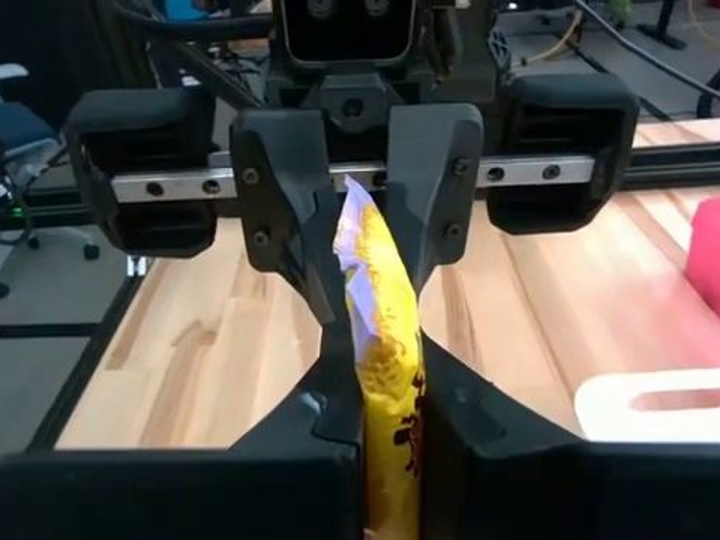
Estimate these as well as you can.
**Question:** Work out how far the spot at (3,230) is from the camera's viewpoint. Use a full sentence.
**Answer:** The spot at (3,230) lies at roughly 59.7 cm from the camera.

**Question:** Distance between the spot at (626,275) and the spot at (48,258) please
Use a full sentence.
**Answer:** The segment joining the spot at (626,275) and the spot at (48,258) has a length of 225.4 cm.

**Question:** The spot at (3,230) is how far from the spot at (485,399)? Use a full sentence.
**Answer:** The straight-line distance between the spot at (485,399) and the spot at (3,230) is 71.0 cm.

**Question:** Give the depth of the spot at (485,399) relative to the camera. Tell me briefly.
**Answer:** The camera depth at the spot at (485,399) is 7.1 cm.

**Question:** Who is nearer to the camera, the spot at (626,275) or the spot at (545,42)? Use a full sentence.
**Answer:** Weighing the spot at (626,275) against the spot at (545,42) for camera distance, the nearer is the spot at (626,275).

